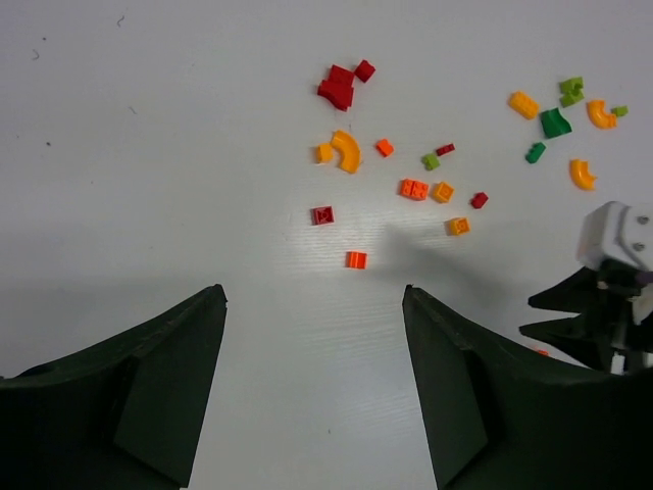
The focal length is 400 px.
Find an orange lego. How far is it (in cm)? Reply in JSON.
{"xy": [520, 101], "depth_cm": 44.0}
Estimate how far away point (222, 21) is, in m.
0.36
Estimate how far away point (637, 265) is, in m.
0.23
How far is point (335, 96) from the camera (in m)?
0.38
